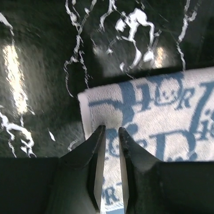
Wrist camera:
Prompt: Is the towel at pixel [185, 111] right of the gripper or left of it?
Response: Confirmed: right.

Prompt: What forward advance puts the fingertips level with the towel at pixel [185, 111], in cm?
Response: Estimated 2.4 cm.

